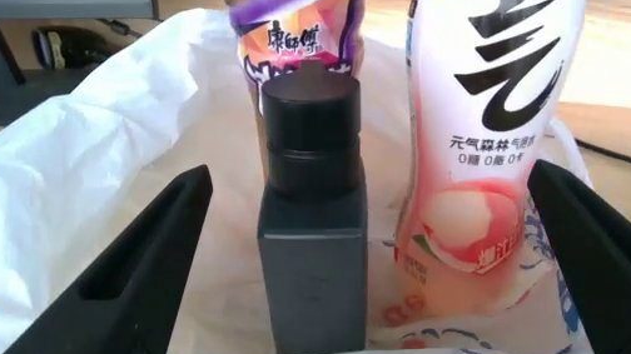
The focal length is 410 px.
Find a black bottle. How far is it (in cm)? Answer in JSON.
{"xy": [312, 219], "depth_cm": 11.6}
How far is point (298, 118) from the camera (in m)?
0.107
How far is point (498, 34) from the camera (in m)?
0.122
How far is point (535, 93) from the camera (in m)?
0.131
